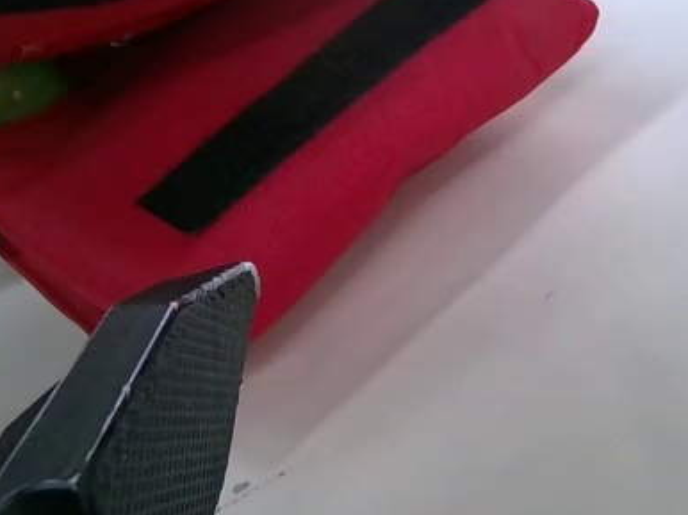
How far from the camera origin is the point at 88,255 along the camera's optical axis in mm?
168

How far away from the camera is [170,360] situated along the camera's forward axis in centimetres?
7.3

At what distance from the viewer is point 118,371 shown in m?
0.069

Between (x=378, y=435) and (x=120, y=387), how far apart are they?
97 millimetres

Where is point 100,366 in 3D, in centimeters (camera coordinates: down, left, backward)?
(1.1, 2.4, -7.0)

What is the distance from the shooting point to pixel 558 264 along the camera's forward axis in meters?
0.181

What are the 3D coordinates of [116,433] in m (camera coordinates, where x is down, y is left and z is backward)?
(0.016, 0.020, -0.063)

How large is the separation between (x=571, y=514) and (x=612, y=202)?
10.0cm

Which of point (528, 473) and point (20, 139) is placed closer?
point (528, 473)

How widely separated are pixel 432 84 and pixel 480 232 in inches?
1.76

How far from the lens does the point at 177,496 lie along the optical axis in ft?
0.242

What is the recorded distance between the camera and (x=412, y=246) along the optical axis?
0.659 ft

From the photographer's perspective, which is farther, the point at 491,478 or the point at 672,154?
the point at 672,154

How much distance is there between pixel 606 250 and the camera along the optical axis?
18.1 centimetres

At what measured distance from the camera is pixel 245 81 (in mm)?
195

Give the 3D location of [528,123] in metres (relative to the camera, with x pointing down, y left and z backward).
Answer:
(-0.047, -0.064, -0.235)

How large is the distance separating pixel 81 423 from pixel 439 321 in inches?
4.84

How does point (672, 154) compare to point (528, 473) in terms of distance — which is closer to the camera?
point (528, 473)

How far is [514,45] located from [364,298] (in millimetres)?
91

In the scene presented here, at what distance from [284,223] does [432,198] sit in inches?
2.44

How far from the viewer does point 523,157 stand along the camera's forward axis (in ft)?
0.725
